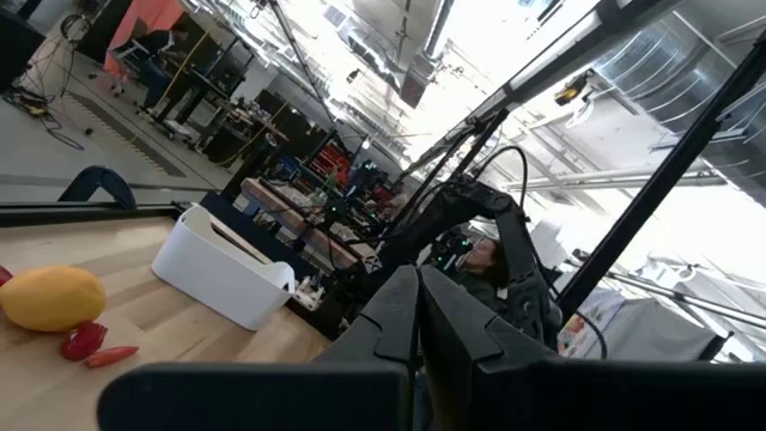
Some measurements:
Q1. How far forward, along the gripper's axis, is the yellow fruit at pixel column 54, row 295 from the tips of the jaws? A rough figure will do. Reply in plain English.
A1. Only counting the approach direction, the yellow fruit at pixel column 54, row 295 is forward of the fingertip plane by 18 centimetres.

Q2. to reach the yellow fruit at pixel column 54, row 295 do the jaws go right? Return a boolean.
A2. False

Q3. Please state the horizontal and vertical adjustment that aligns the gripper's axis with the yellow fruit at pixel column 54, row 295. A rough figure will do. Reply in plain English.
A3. To line the gripper up with the yellow fruit at pixel column 54, row 295 in its own frame, it should move 29 centimetres to the left and 11 centimetres down.

